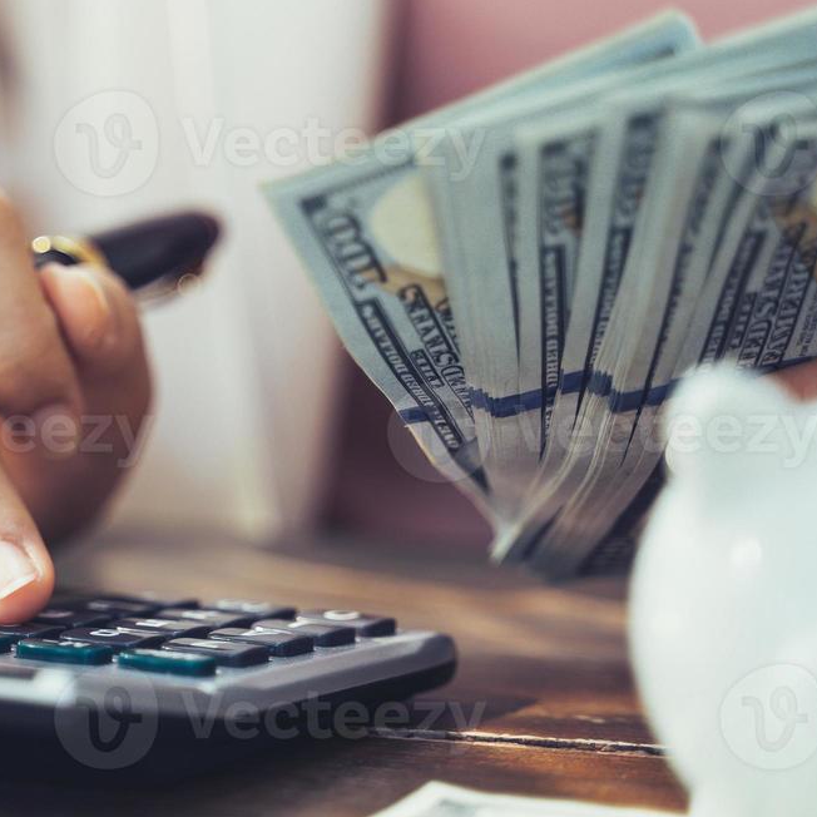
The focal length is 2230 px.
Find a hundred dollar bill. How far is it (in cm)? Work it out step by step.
Pixel: (405, 254)
Edges: (372, 380), (483, 92)
Span in the image = √((483 − 372)² + (380 − 92)²) = 309 px
Real span ≈ 4.9 cm
Depth = focal length × real span / span in the image = 2230 × 4.9 / 309 = 35.4 cm
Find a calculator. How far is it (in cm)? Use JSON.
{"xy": [23, 674], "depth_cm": 31.7}
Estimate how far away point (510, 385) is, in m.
0.362
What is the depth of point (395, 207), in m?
0.343
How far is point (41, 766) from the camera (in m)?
0.323
